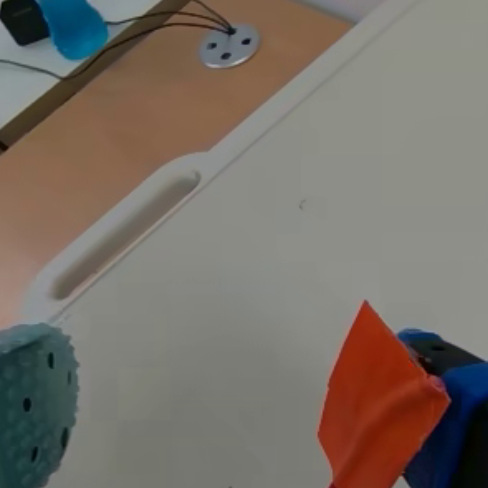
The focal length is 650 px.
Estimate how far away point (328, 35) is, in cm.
73.0
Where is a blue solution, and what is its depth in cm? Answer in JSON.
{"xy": [75, 25], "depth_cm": 79.4}
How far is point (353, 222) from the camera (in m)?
0.32
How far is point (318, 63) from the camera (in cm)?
38.1
